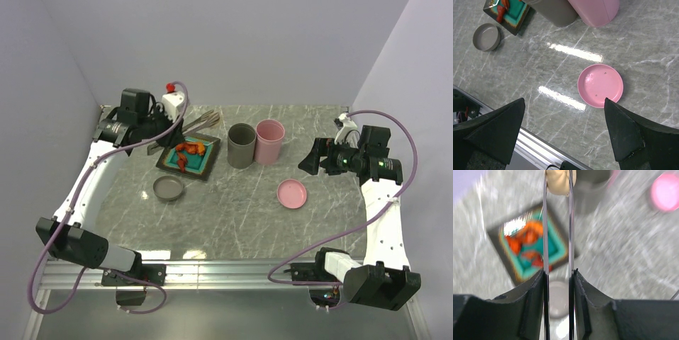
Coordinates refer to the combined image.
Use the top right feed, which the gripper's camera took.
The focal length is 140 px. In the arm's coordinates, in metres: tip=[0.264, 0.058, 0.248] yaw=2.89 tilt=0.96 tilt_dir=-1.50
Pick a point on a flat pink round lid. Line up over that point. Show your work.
Flat pink round lid: at (600, 86)
Where the gripper would land: (604, 92)
Offset right in the picture ≈ -0.011 m
Offset up in the picture ≈ 0.016 m
Picture right, in the arm's axes = (cos(yaw), sin(yaw)) = (cos(2.89), sin(2.89)) = (-0.969, 0.249)
Picture up, in the arm's axes = (-sin(yaw), cos(yaw)) = (-0.249, -0.969)
Move = offset right × picture right + offset up × picture up = -0.011 × (-0.969, 0.249) + 0.016 × (-0.249, -0.969) = (0.007, -0.018) m
New position = tip + move = (0.264, 0.058) + (0.007, -0.018) = (0.271, 0.040) m
Distance to move = √(0.007² + (-0.018)²) = 0.019 m
Already lined up (within 0.02 m)? 0.019 < 0.02, so yes
